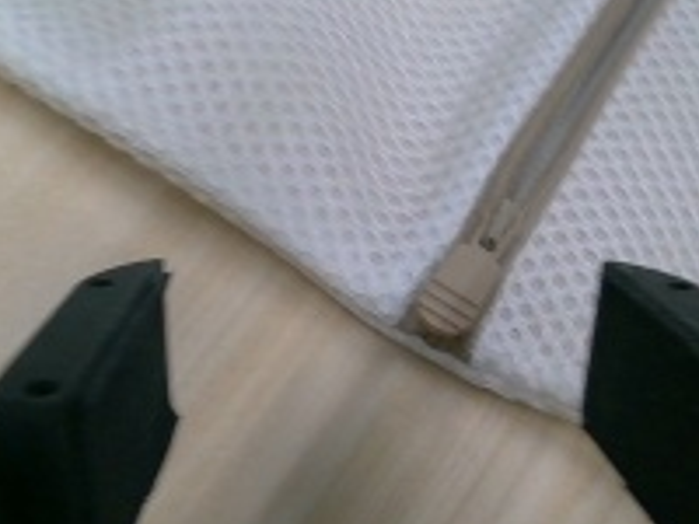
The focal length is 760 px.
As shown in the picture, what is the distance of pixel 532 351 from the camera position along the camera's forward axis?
0.145 meters

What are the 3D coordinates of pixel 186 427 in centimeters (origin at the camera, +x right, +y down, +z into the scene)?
(-2.9, 3.0, 13.3)

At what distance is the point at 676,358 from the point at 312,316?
73 millimetres

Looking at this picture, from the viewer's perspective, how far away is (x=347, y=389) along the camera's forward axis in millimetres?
141

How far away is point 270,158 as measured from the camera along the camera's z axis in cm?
15.5

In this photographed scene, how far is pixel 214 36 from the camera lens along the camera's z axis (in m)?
0.162

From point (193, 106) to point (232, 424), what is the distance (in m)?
0.065

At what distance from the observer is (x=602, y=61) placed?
17.0 centimetres

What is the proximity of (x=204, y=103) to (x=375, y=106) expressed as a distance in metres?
0.035

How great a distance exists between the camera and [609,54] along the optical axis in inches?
6.73

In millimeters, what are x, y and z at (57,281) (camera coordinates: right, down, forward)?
(-54, 4, 139)

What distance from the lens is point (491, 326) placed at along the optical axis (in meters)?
0.145

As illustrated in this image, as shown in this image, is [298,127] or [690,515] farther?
[298,127]

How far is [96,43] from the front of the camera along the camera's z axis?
0.514ft

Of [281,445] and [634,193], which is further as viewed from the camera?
[634,193]

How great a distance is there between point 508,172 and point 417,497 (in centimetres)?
6.7

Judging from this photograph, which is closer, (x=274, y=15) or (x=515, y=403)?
(x=515, y=403)

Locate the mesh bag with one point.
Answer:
(340, 57)
